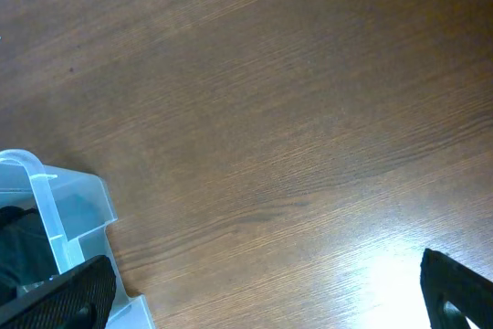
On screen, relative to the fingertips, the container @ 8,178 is higher.
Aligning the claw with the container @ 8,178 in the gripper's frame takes 10 in to the left and 3 in down.
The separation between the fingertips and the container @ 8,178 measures 13 in.
